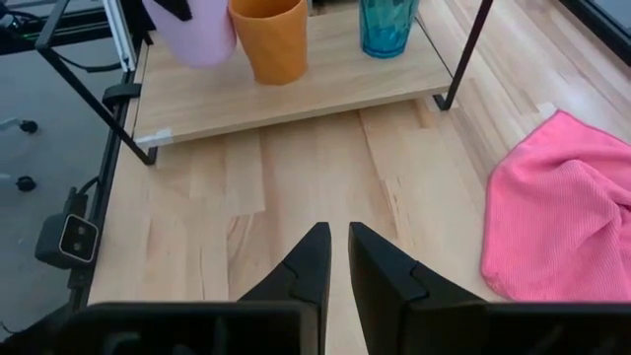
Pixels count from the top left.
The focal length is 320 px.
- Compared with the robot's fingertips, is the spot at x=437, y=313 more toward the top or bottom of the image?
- Bottom.
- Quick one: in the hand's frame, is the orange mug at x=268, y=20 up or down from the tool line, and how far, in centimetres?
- Up 9.5 centimetres.
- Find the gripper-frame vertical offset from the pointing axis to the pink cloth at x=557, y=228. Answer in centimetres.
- Down 10.0 centimetres.
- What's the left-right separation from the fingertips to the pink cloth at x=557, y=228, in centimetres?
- Right 23.4 centimetres.
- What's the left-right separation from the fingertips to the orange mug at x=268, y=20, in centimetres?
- Left 5.7 centimetres.
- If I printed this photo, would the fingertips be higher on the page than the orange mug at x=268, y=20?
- No.
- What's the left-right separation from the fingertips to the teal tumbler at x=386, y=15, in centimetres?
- Right 7.4 centimetres.
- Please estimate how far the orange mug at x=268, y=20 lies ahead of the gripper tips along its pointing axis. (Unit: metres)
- 0.268 metres.
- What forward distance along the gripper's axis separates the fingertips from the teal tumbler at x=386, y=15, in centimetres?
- 30.9 centimetres.
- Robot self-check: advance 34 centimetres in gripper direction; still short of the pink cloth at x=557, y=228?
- No.
